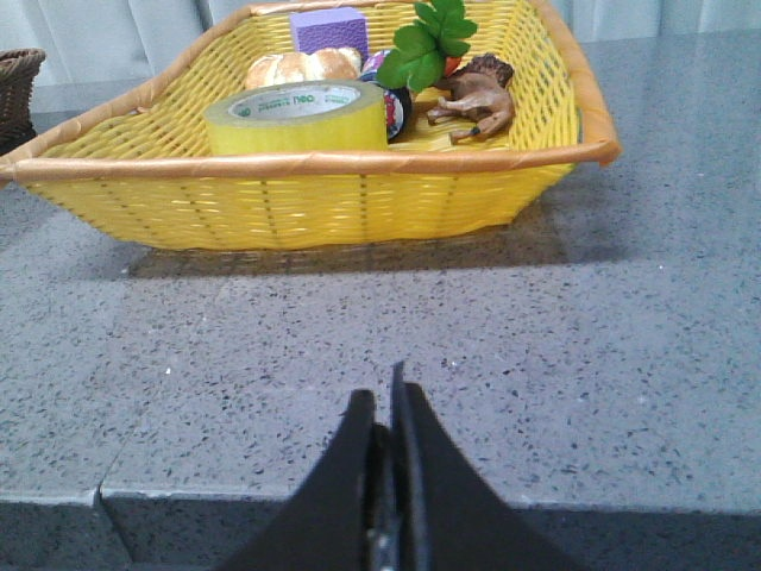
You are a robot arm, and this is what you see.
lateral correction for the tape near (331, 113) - left 1.2 inches
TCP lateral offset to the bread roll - left 1.7 inches
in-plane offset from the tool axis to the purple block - left 1.6 inches; up 3.5 inches
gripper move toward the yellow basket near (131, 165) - left 4.6 inches; up 0.8 inches; forward 6.8 inches
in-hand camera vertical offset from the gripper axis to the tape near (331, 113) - up 1.5 inches
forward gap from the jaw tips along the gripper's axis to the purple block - 17.2 inches
